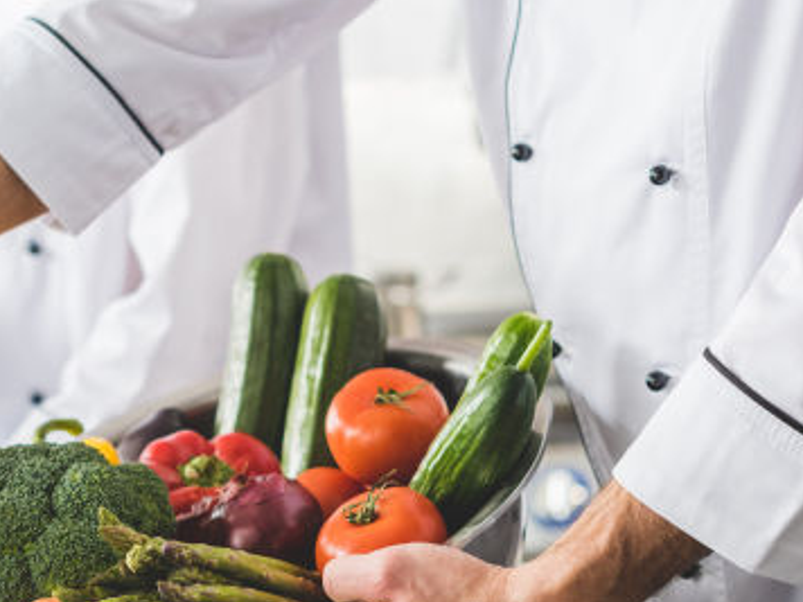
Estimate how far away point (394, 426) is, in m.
1.043
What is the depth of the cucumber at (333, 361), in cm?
115.9
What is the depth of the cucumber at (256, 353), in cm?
121.2
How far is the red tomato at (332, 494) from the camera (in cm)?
103.5
